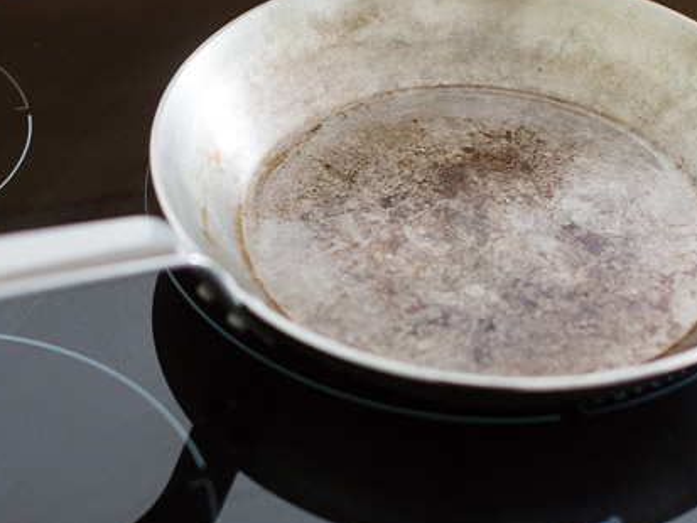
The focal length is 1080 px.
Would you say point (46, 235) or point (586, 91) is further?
point (586, 91)

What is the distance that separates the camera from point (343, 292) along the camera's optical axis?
550 mm

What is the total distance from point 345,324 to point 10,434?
0.17 metres

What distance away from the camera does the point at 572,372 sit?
0.52 m

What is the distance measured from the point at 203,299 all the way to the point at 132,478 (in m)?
0.11

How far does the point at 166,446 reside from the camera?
49 centimetres

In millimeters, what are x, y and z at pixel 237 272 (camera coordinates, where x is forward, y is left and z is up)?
(541, 56, -6)

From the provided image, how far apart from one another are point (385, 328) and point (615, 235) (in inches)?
5.8

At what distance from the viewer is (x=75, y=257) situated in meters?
0.50

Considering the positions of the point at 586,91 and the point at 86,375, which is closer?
the point at 86,375

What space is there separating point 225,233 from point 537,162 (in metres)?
0.19

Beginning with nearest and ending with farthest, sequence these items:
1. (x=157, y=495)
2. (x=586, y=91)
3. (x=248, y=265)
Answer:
(x=157, y=495) < (x=248, y=265) < (x=586, y=91)

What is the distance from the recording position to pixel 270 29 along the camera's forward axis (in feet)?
2.06

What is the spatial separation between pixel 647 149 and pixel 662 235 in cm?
7

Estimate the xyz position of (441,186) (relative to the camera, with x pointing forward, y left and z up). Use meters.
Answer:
(0.62, -0.05, 0.04)

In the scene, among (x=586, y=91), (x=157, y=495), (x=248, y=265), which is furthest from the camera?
(x=586, y=91)

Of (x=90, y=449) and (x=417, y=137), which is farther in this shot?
(x=417, y=137)

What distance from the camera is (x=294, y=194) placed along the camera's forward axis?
23.8 inches

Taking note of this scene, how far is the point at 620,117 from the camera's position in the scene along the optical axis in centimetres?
67

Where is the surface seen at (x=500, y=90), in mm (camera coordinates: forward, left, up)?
(681, -93, 106)

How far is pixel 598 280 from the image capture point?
0.57 meters

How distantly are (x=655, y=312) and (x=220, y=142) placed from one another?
0.25 m

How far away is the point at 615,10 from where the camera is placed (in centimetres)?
66
